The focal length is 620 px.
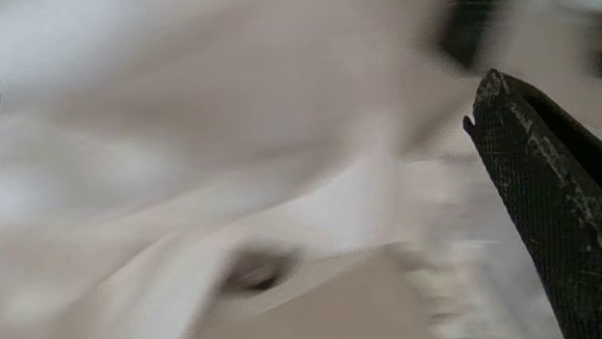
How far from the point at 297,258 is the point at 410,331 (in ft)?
0.298

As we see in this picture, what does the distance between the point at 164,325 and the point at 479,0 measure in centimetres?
32.8

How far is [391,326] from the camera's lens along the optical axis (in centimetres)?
41.0

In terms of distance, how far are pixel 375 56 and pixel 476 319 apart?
183 millimetres

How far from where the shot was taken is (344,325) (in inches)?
15.50

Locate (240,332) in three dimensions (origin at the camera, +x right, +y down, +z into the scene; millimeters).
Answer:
(-36, 92, 360)

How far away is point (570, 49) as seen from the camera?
1.749ft

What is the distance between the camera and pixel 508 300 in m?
0.429

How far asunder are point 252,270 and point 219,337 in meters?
0.042

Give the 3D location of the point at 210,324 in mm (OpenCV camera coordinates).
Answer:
(-52, 86, 352)

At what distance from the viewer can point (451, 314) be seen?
0.422 meters

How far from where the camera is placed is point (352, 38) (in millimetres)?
437

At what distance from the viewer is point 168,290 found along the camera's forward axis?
13.16 inches

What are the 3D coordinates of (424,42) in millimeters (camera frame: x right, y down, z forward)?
(88, -93, 465)

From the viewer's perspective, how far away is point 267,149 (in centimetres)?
38.9

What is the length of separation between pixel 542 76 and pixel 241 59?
0.256 metres

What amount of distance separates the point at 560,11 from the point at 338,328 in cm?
32.3

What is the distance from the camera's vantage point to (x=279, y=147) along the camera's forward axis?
0.393m
